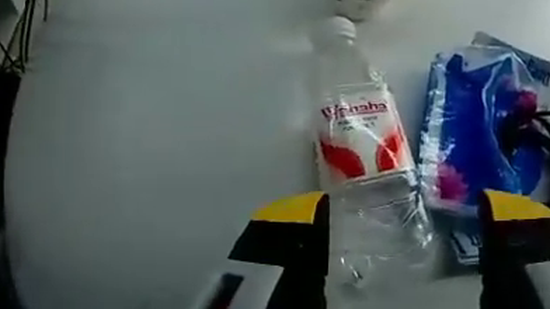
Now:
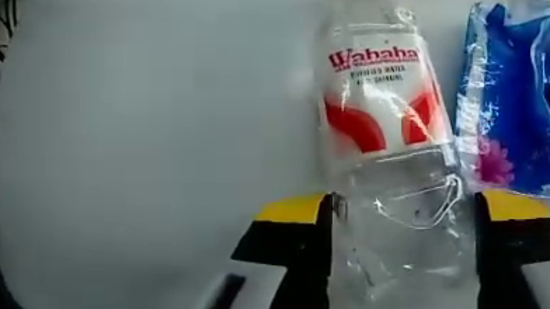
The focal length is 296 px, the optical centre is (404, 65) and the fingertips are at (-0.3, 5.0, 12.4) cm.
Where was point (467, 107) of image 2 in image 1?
[429, 141]
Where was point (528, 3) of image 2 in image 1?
[482, 52]
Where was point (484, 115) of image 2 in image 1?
[443, 147]
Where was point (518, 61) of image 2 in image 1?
[473, 100]
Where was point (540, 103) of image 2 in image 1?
[489, 135]
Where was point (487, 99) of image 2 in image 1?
[445, 133]
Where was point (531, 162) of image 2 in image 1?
[482, 183]
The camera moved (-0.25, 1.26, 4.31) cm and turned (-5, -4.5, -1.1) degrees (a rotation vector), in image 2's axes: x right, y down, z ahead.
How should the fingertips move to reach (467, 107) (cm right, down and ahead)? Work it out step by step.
Same point in image 1: (429, 141)
Lens distortion: too large to triangulate
Estimated depth ≈ 15.8 cm
Right of the camera = (x − centre x) × depth ÷ focal length = (467 − 404) × 15.8 ÷ 296 = 3.4 cm
Down from the camera = (y − centre y) × depth ÷ focal length = (107 − 65) × 15.8 ÷ 296 = 2.2 cm
From the fingertips = (right, down, depth) − fingertips = (3.4, 2.2, 15.8) − (-0.3, 5.0, 12.4) = (3.7, -2.8, 3.4) cm
Would the fingertips close on that exact spot? no
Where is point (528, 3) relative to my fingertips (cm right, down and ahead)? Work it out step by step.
Same point in image 1: (482, 52)
Lens distortion: too large to triangulate
Estimated depth ≈ 19.4 cm
Right of the camera ≈ 8.8 cm
Down from the camera ≈ -4.4 cm
From the fingertips = (right, down, depth) − fingertips = (8.8, -4.4, 19.4) − (-0.3, 5.0, 12.4) = (9.1, -9.4, 7.0) cm
Would the fingertips close on that exact spot? no
